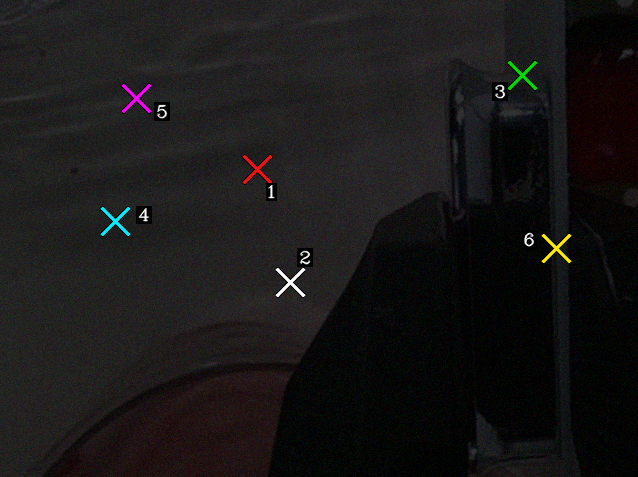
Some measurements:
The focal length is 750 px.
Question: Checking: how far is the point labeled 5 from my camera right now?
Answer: 7.4 in.

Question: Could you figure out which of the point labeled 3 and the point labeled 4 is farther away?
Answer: The point labeled 4.

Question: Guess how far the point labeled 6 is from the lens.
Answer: 2.9 in.

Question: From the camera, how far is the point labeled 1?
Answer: 7.7 in.

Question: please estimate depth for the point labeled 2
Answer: 7.8 in.

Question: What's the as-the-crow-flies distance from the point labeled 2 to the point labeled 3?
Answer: 4.9 in.

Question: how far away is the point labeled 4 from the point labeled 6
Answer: 5.5 in.

